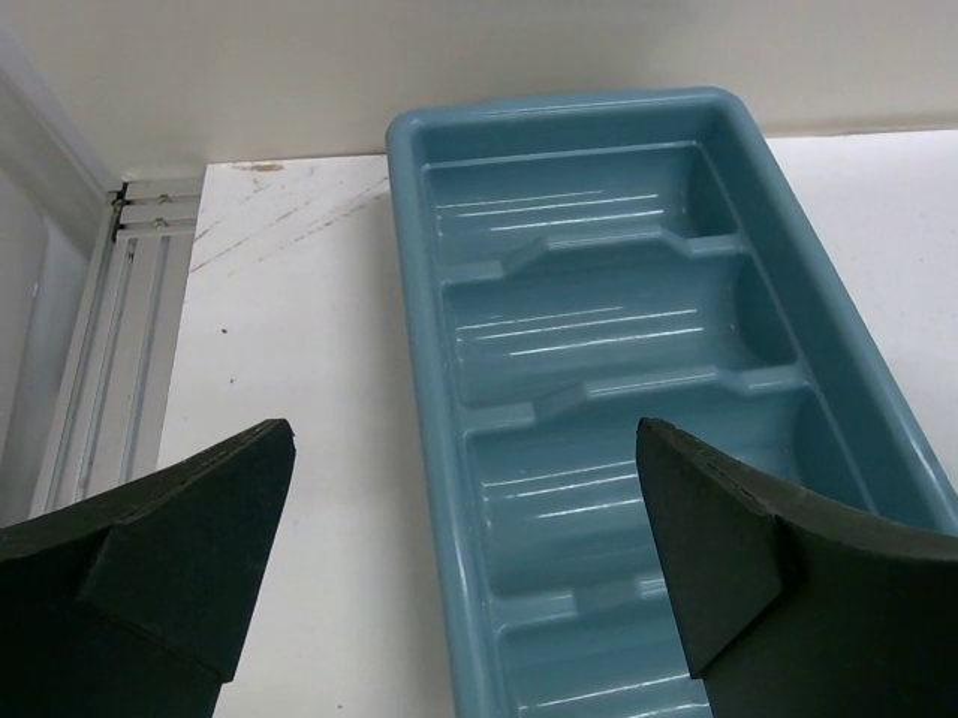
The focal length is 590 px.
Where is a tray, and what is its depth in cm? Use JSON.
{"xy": [614, 258], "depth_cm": 46.3}
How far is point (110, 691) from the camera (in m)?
0.080
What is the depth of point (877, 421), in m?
0.358
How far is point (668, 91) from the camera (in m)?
0.495
